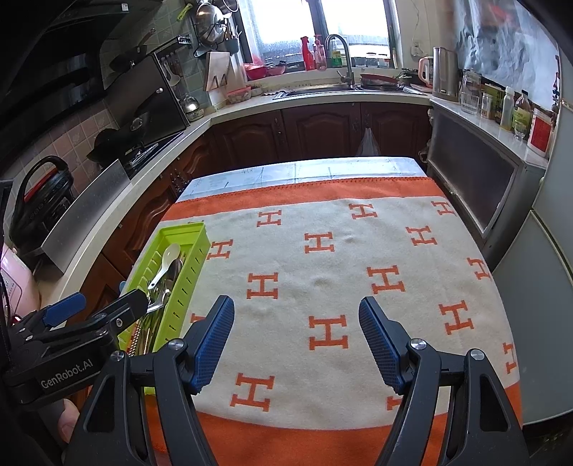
Q1. Along the viewing direction, how far away is pixel (199, 104)? Give it in centimetres. Format: JSON
A1. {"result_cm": 96.6}

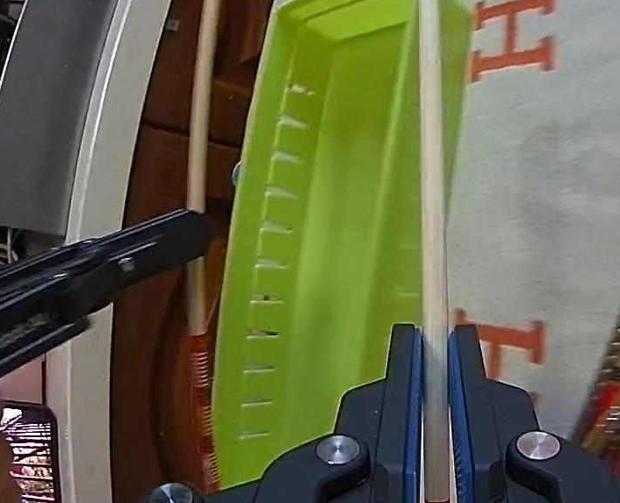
Q2. Along the viewing direction, how far away is pixel (442, 449)? Give it in centimetres. Format: JSON
A2. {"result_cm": 11.4}

